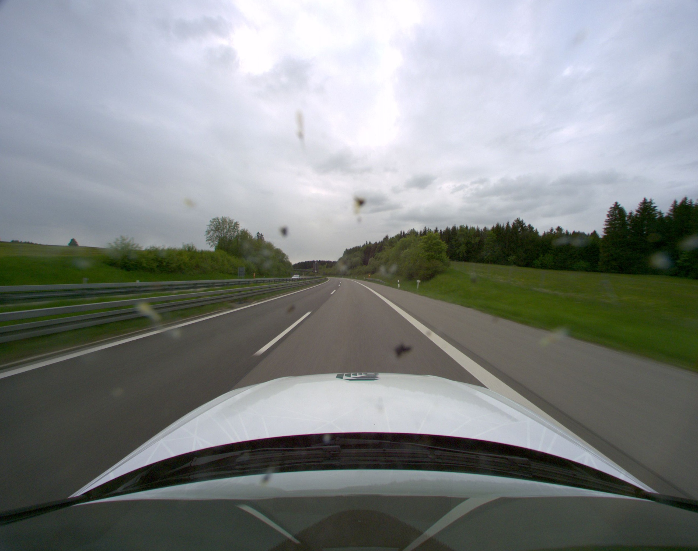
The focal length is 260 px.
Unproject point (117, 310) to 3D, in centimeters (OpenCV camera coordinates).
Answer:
(-662, 101, 731)

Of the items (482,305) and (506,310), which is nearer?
(506,310)

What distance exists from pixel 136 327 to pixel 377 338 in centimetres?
707

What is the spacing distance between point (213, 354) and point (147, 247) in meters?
50.1

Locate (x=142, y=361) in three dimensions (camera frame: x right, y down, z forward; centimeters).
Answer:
(-395, 162, 489)

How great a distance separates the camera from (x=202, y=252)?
2625 inches

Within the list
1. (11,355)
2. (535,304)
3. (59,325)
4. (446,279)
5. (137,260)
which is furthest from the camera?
(137,260)

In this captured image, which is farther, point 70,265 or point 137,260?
point 137,260

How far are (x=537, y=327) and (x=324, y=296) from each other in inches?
605

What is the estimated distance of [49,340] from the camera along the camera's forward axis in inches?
220

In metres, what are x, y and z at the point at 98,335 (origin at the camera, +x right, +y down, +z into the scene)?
(-6.40, 1.52, 6.55)

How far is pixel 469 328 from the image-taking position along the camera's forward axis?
7174mm

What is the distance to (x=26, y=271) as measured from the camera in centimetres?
2518

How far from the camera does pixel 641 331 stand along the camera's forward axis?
17.3ft

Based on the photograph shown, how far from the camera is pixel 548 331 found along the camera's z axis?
6.58m

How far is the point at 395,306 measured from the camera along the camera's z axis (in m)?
12.5

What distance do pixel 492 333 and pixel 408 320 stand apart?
109 inches

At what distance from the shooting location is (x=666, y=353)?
4502 mm

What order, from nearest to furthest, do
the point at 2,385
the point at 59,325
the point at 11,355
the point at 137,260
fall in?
the point at 2,385, the point at 11,355, the point at 59,325, the point at 137,260

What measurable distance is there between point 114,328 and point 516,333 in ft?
34.7

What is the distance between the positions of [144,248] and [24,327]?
1778 inches

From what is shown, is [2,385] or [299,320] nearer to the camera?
[2,385]

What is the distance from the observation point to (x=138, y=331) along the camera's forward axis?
749 centimetres
